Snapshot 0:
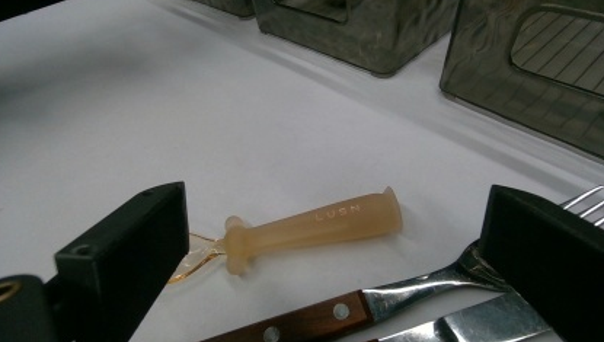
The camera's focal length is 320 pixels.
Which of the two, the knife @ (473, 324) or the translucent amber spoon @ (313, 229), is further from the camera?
the translucent amber spoon
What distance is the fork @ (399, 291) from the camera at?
roughly 0.124 meters
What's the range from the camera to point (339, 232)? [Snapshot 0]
roughly 0.137 meters
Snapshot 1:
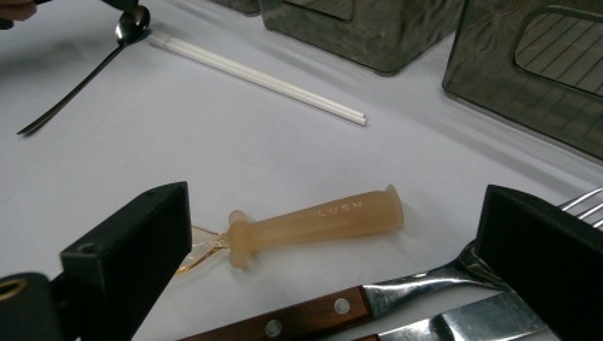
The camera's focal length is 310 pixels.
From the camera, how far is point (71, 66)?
roughly 0.298 meters
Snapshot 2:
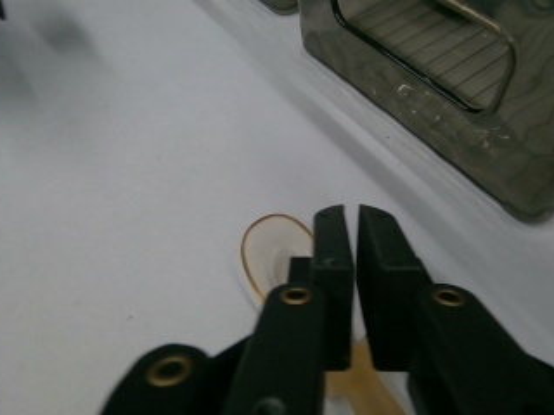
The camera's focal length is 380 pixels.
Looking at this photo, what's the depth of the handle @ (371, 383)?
roughly 0.094 meters
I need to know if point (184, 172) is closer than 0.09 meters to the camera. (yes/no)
no
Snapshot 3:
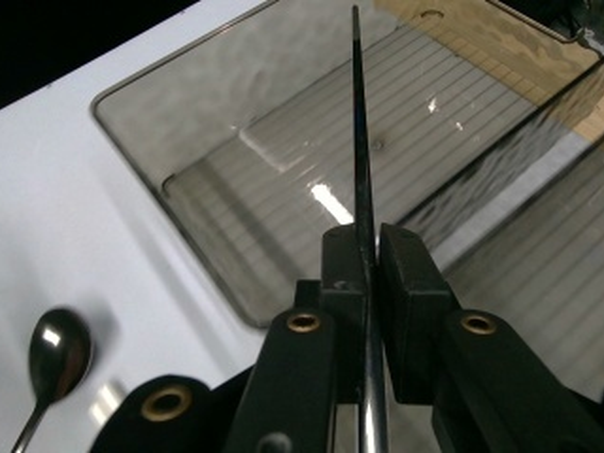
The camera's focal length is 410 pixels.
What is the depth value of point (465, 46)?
roughly 0.300 meters
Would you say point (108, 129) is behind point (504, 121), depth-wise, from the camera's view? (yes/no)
no
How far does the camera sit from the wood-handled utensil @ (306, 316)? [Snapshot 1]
roughly 0.116 meters
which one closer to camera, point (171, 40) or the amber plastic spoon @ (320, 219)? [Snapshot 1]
the amber plastic spoon @ (320, 219)
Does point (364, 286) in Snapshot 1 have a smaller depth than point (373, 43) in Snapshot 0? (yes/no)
yes
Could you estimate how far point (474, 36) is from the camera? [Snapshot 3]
roughly 0.301 meters
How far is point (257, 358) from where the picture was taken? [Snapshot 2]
roughly 0.053 meters
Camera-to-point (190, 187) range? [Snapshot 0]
roughly 0.179 meters
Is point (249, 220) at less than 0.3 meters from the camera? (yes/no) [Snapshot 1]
yes
